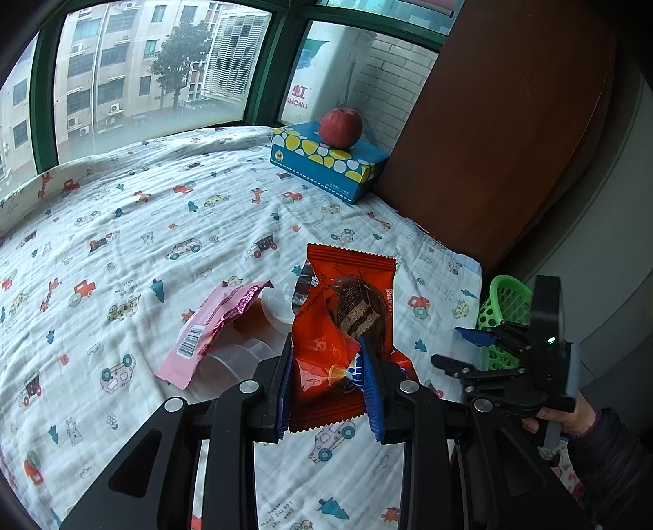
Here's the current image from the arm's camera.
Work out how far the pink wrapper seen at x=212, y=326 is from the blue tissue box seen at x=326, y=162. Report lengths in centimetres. 37 cm
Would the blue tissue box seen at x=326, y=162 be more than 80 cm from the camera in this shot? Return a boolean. False
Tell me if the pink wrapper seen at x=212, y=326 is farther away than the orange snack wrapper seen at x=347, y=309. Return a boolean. True
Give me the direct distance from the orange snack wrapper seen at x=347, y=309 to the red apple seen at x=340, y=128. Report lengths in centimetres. 40 cm
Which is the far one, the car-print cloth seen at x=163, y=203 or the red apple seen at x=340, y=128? The red apple
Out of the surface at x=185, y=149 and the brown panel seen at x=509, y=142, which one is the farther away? The surface at x=185, y=149
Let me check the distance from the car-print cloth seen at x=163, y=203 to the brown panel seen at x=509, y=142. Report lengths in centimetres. 60 cm
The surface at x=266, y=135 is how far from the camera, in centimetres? 59 cm
